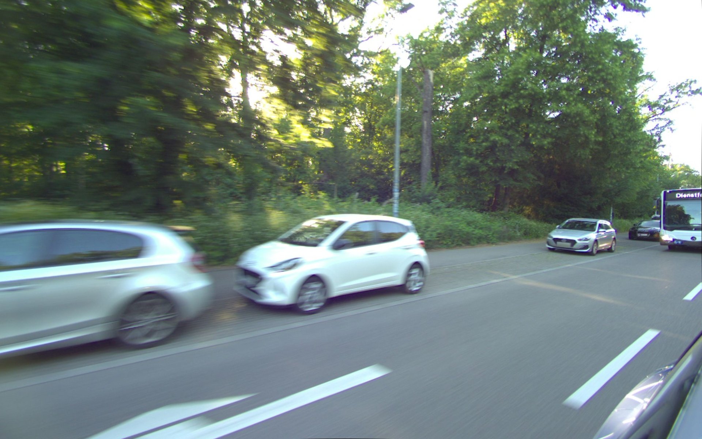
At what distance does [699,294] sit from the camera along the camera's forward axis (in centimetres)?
726

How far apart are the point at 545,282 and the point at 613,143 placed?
15.4m

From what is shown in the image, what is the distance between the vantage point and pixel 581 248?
14.7 meters

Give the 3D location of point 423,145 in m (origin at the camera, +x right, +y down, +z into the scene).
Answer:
(4.74, -4.12, 22.18)

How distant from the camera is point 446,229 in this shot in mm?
15716

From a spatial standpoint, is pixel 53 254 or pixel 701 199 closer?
pixel 53 254

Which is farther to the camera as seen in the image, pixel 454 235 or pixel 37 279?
pixel 454 235

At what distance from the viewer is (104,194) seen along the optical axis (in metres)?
8.60

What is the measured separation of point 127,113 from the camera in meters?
6.07

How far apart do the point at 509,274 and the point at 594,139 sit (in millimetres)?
13435

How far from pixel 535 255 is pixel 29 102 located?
15.3 metres

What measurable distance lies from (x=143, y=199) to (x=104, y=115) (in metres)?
2.99

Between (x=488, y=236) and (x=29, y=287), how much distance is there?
56.2 feet

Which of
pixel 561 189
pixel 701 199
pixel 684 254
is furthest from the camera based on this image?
pixel 561 189

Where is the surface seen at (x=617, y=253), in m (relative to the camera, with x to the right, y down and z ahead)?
(11.45, 1.55, 15.33)

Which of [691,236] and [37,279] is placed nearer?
[37,279]

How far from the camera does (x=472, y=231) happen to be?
1737cm

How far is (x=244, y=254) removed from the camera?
6213mm

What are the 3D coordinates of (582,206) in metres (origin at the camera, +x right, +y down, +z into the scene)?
(17.02, -0.58, 26.19)

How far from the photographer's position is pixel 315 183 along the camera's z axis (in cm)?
3353

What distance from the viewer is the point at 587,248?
14.7 m

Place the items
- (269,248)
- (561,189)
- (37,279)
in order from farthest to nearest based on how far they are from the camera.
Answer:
1. (561,189)
2. (269,248)
3. (37,279)

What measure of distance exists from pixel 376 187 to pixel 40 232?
26.5 meters
